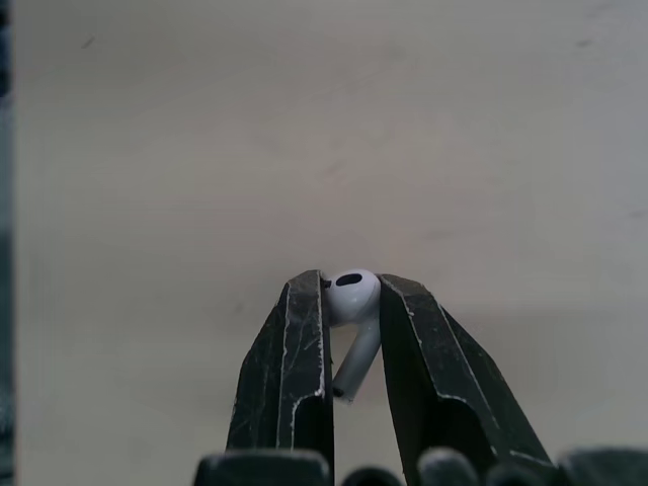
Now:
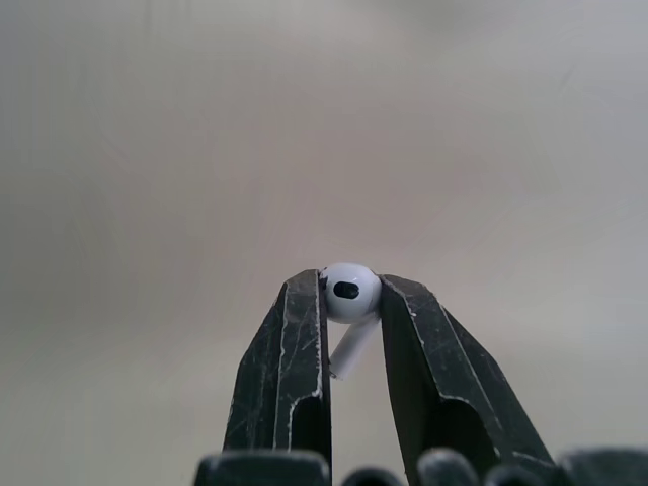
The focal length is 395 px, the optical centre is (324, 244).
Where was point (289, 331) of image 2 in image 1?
on the gripper
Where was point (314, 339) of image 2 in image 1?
on the gripper
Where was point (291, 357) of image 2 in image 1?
on the gripper
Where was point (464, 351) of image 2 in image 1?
on the gripper
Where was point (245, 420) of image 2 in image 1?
on the gripper
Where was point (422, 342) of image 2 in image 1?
on the gripper
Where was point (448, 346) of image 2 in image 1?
on the gripper
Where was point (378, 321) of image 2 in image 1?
on the gripper
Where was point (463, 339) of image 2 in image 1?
on the gripper
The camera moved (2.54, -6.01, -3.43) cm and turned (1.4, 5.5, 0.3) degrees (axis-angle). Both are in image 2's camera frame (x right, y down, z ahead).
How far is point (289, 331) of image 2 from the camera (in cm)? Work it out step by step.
Match in image 1: it moves with the camera, so can't triangulate
Depth by eye ≈ 6.9 cm
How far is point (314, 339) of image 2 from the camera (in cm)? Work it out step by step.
Match in image 1: it moves with the camera, so can't triangulate
Depth by eye ≈ 6.7 cm
